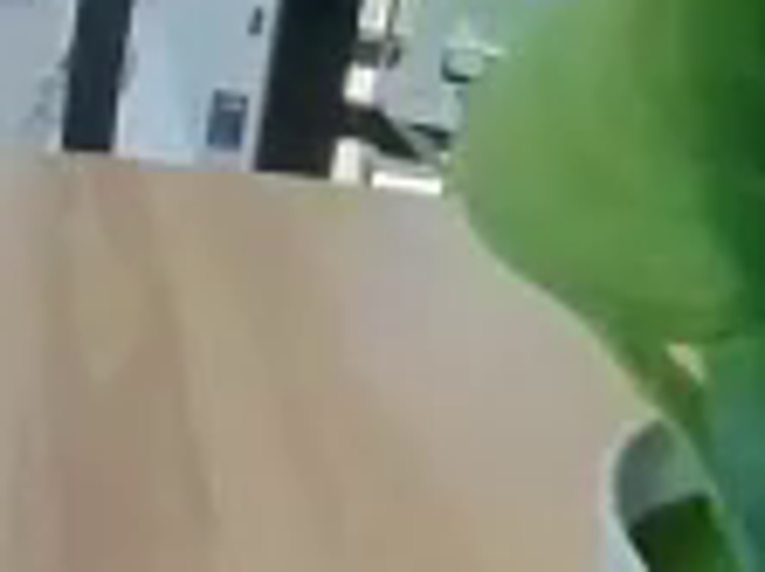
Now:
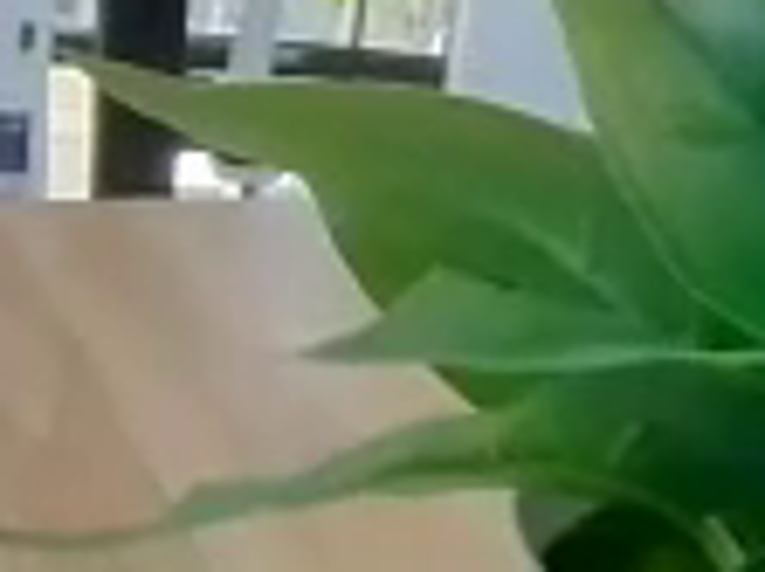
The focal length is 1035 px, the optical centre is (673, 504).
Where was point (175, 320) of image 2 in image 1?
[272, 292]
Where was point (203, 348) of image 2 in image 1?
[289, 322]
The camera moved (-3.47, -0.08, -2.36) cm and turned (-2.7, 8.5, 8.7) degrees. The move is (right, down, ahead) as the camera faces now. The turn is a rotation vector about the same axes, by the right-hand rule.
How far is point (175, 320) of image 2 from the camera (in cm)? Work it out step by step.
Match in image 1: (272, 292)
Lens distortion: too large to triangulate
Depth by eye ≈ 43.9 cm
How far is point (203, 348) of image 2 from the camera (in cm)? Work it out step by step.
Match in image 1: (289, 322)
Lens distortion: too large to triangulate
Depth by eye ≈ 41.8 cm
